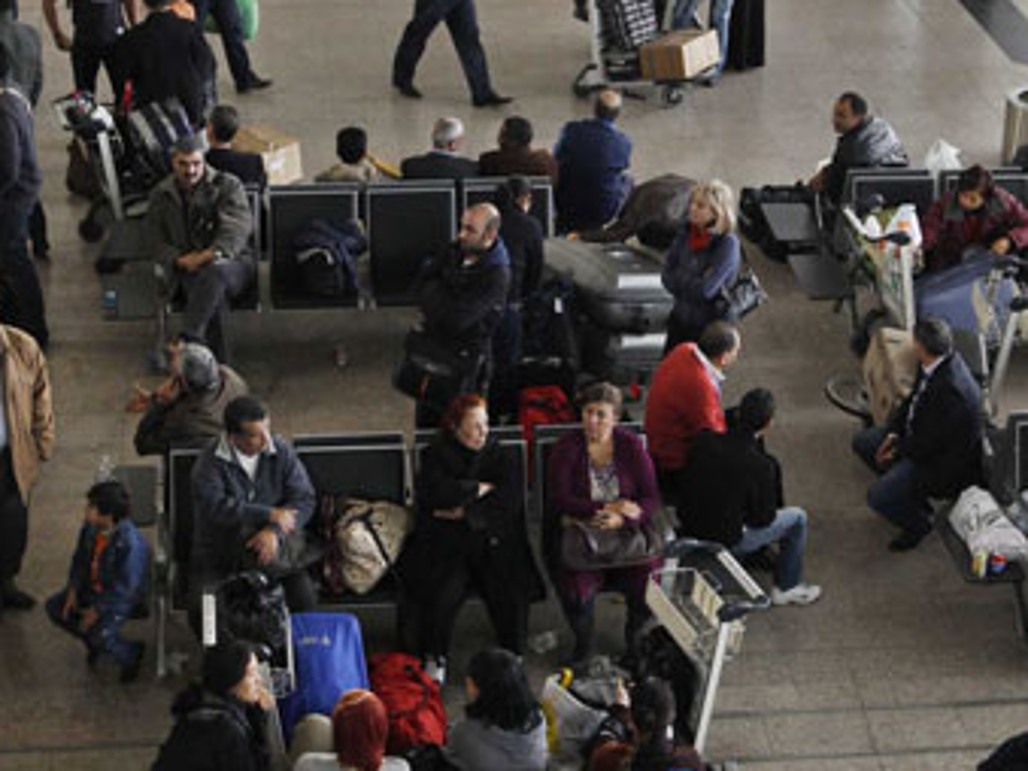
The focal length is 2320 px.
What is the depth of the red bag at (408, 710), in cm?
790.2
